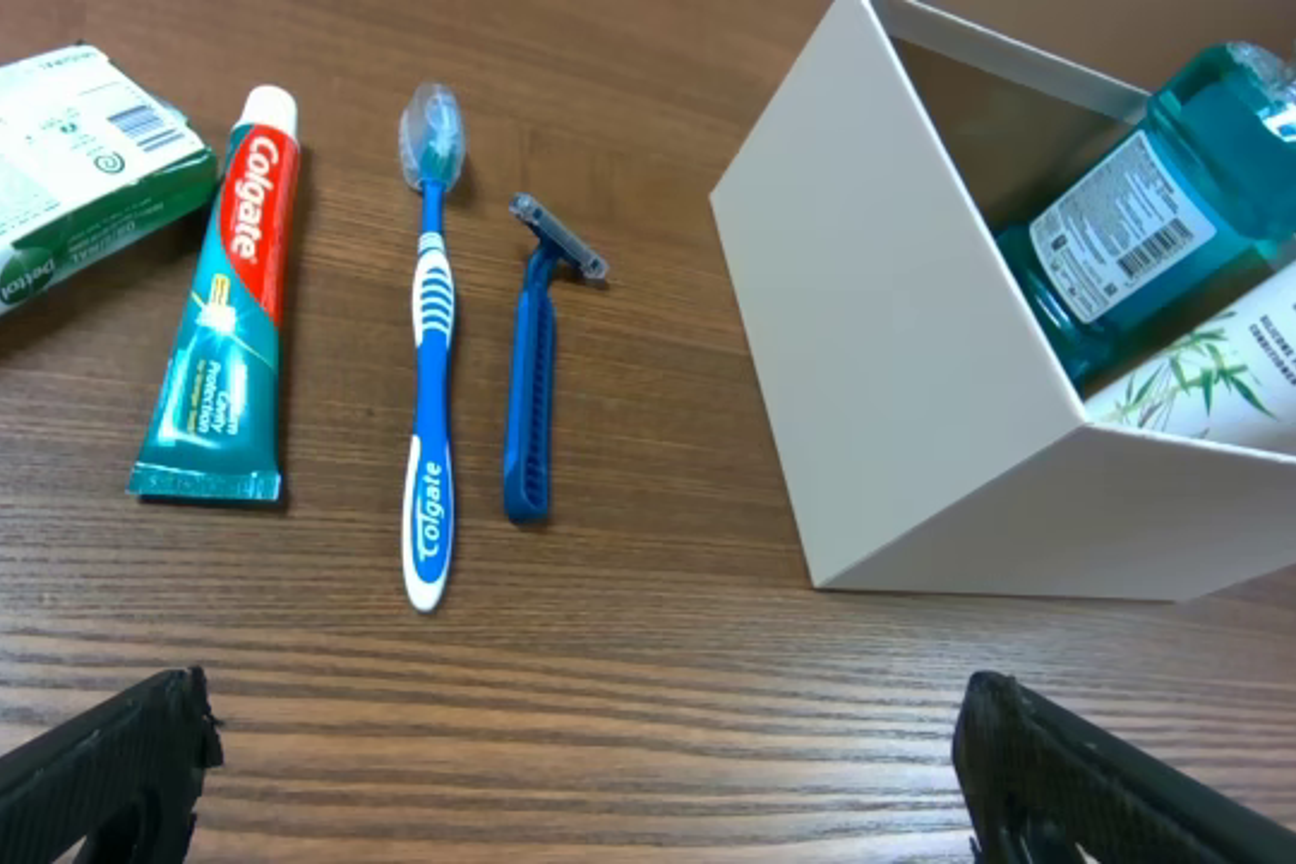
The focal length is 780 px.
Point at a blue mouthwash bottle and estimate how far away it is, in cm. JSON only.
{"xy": [1227, 171], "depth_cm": 27.8}
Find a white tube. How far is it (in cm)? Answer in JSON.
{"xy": [1249, 382], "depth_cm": 24.9}
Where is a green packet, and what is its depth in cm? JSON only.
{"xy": [1, 178], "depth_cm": 19.0}
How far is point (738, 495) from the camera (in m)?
0.26
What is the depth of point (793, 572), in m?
0.25
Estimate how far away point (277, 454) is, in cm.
20.7
